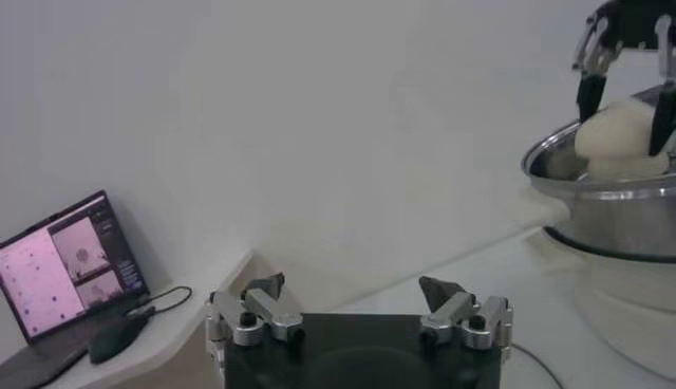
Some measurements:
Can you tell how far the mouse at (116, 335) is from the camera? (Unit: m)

0.525

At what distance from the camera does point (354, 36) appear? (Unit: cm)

65.5

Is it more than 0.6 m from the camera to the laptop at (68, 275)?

Yes

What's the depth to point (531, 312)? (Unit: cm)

49.2

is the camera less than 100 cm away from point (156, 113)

Yes

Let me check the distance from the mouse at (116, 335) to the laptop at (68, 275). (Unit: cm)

41.5

